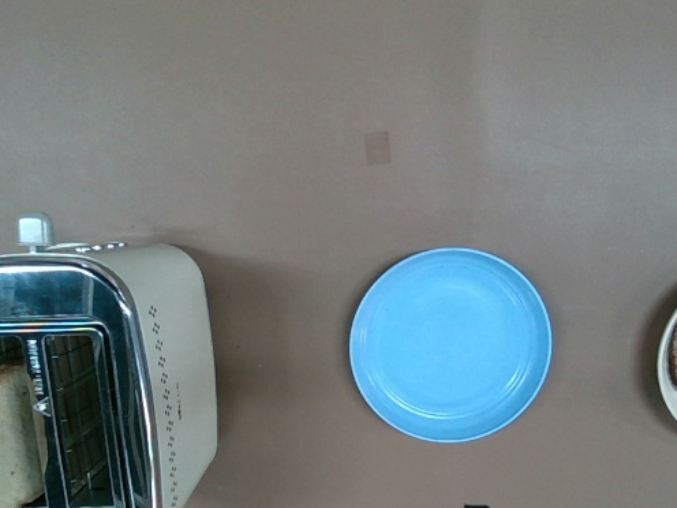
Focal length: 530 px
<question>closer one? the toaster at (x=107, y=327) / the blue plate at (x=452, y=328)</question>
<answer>Closer: the toaster</answer>
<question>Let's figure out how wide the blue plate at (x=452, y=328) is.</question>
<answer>That'd be about 199 millimeters.</answer>
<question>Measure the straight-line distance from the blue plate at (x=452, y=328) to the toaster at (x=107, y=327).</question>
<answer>I get 322 millimeters.</answer>
